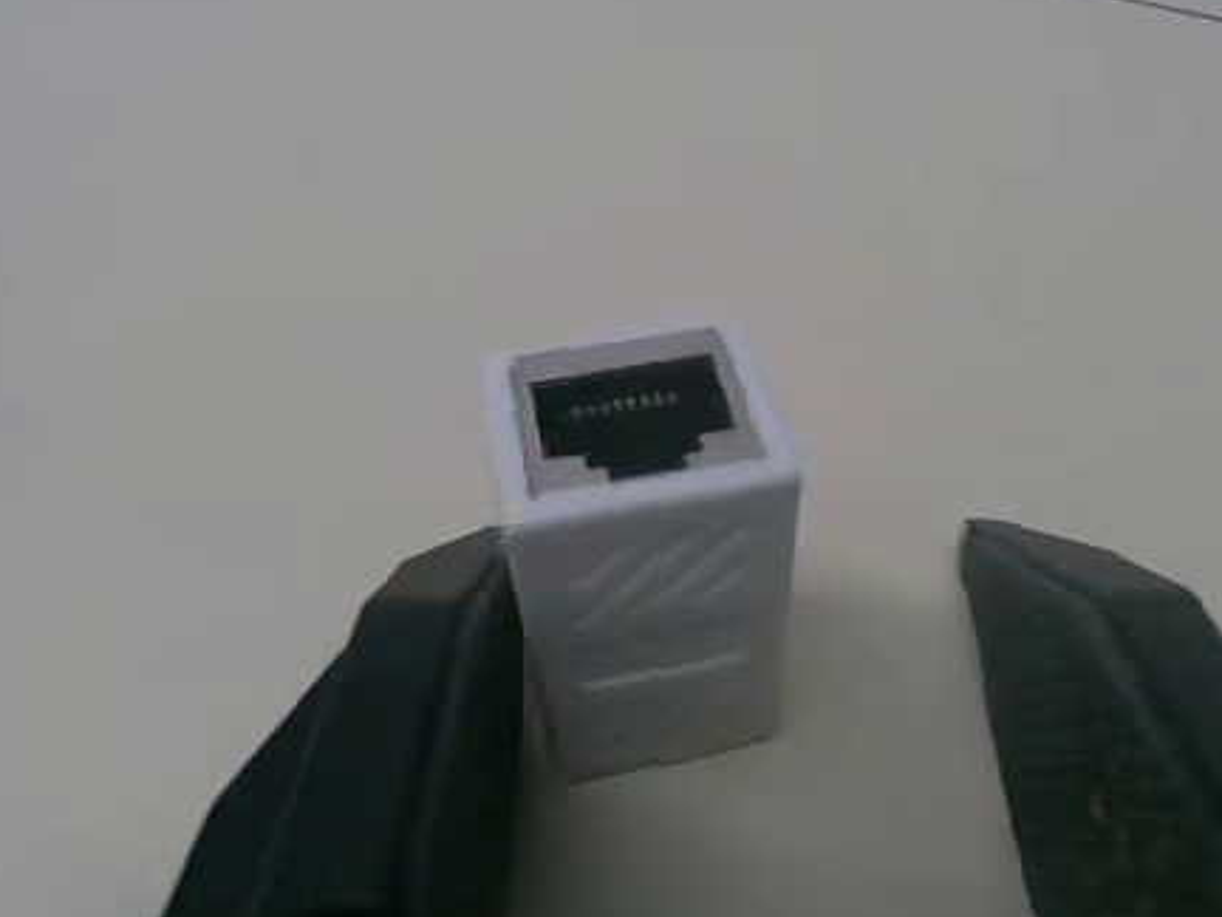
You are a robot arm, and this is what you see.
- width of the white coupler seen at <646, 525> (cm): 2.0
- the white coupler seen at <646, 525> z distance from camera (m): 0.078
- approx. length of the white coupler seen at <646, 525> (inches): 1.4
